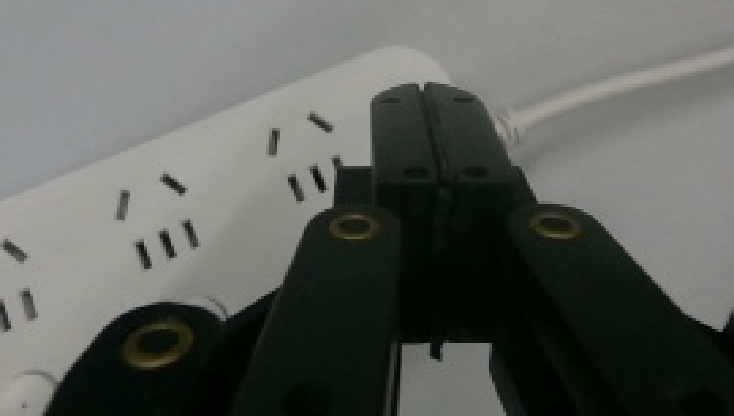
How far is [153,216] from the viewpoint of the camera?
0.157 meters

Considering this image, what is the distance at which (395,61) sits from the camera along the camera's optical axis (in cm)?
16.7

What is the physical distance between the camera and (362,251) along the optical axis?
0.073 m

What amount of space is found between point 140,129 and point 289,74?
0.170ft

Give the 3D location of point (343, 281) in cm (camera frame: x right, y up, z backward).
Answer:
(-0.3, -0.8, -6.8)

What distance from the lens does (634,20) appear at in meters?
0.207

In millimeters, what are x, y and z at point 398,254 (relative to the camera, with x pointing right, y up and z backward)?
(4, -6, -73)

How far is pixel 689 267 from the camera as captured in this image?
18.8 centimetres

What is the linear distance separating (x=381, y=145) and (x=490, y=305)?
1.19 inches

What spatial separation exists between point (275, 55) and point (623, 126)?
12.2 cm

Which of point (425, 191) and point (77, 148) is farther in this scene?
point (77, 148)

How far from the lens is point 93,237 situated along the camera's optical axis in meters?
0.155

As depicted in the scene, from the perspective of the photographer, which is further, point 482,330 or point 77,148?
point 77,148

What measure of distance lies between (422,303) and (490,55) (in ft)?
0.446

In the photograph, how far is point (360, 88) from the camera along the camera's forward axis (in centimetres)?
16.6

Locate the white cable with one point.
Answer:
(729,50)

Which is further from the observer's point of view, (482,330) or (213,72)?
(213,72)

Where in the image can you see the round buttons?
[28,406]

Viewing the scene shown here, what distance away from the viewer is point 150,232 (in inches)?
6.13

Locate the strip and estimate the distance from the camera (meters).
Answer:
[115, 254], 0.154 meters
